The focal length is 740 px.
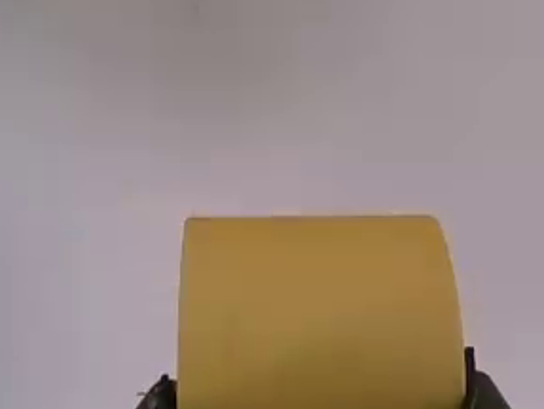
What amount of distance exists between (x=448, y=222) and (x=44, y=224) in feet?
0.35

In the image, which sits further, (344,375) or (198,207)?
(198,207)

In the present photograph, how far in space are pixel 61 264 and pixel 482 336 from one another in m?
0.12

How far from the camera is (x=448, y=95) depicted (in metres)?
0.19

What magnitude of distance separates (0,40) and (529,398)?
180 mm

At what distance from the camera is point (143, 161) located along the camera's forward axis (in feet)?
0.61

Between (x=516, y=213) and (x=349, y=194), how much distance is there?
4.8cm

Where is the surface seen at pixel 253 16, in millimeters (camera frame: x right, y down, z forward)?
(-5, -45, 176)

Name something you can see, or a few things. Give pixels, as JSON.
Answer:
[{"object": "yellow block", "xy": [319, 330]}]

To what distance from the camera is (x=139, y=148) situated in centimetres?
18.4

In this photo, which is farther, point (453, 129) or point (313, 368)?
point (453, 129)

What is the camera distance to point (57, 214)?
0.19m

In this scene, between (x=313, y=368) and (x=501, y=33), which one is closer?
(x=313, y=368)

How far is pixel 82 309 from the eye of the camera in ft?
0.64

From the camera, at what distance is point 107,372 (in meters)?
0.20

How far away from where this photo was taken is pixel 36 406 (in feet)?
0.67

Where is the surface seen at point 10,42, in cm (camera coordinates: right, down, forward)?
(-6.1, -3.8, 17.1)

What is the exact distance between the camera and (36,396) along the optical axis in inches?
8.00
